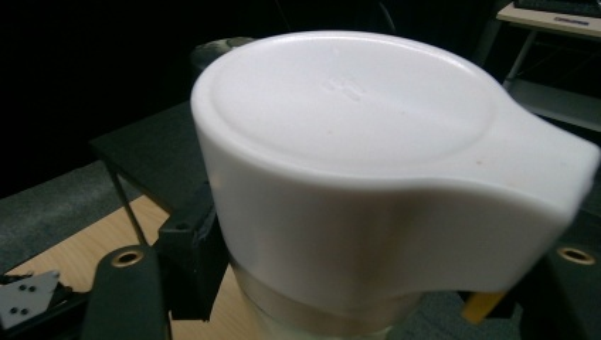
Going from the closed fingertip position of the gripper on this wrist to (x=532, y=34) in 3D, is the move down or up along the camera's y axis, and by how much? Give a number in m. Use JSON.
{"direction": "up", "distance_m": 0.718}

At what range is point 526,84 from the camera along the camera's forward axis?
171.2cm

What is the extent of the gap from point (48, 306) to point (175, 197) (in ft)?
0.68

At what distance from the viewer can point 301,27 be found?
186.2cm

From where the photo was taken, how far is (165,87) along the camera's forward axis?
1.50 metres

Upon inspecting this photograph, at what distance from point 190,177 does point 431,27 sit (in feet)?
7.40

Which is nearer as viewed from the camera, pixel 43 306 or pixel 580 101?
pixel 43 306

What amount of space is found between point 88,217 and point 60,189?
240 mm

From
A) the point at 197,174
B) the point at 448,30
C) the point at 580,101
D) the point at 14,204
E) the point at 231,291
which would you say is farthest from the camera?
the point at 448,30

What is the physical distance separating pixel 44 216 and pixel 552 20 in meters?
2.20

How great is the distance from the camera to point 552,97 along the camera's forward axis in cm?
165.4

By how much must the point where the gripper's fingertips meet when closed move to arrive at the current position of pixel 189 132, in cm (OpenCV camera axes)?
(-12.8, -5.0, 21.8)

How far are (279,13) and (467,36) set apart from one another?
1198 mm

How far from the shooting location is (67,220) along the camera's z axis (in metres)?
1.22

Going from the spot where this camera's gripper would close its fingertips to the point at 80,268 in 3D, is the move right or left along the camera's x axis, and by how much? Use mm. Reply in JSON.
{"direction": "left", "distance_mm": 307}

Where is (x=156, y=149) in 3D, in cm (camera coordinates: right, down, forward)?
(-14.2, -2.2, 30.4)

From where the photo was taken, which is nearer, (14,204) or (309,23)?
(14,204)

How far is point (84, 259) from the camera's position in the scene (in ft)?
1.39

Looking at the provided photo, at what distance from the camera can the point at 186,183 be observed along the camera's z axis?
26.5 cm

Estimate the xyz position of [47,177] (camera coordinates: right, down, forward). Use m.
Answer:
(-1.093, 0.028, 1.323)

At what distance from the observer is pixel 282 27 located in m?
1.80

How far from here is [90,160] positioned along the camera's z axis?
1416 millimetres

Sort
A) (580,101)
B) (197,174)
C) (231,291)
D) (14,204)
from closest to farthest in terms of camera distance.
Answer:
(197,174) < (231,291) < (14,204) < (580,101)

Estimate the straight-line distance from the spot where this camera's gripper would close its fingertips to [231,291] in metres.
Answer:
0.34

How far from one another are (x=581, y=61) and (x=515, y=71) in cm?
30.3

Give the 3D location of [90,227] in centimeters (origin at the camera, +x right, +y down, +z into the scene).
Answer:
(-32.0, 8.5, 46.6)

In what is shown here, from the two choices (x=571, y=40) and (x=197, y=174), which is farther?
(x=571, y=40)
